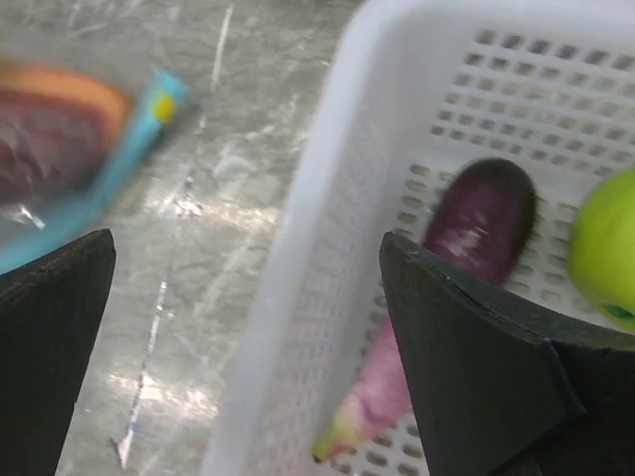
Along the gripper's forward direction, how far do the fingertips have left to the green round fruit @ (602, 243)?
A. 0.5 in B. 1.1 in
B
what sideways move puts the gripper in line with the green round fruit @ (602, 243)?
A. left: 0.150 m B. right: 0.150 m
B
